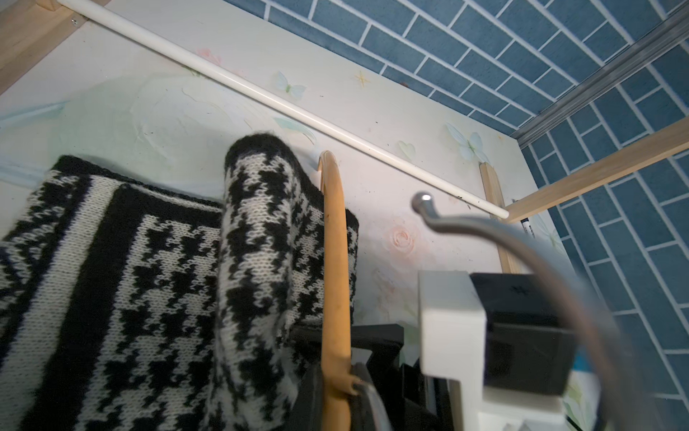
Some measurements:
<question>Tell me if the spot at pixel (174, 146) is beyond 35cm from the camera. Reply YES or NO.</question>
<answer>NO</answer>
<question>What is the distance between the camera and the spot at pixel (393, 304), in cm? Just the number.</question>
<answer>25.7</answer>
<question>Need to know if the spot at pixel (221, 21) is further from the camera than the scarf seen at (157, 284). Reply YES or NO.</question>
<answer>YES</answer>
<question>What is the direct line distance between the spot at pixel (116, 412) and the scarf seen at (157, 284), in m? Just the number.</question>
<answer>0.067</answer>
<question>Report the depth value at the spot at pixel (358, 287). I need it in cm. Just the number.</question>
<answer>24.6</answer>
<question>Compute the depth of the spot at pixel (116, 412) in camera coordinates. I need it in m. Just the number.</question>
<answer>0.132</answer>
